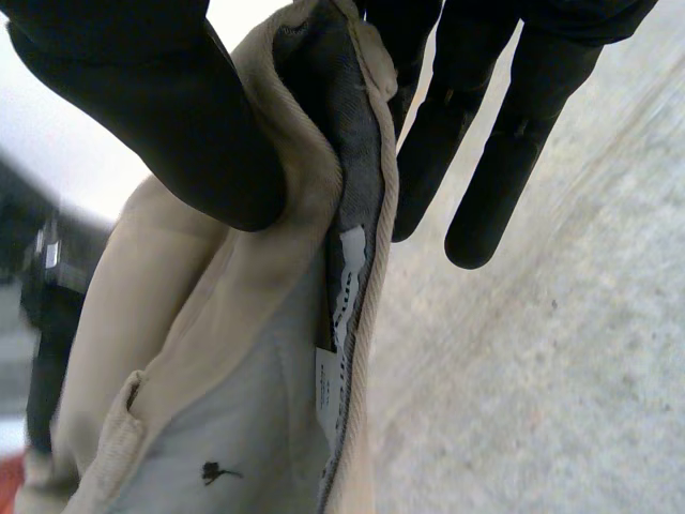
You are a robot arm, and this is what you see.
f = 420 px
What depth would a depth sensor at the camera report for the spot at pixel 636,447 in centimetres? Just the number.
51.2
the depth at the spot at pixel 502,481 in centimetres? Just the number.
57.8
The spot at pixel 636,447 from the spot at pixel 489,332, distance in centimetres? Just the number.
21.8
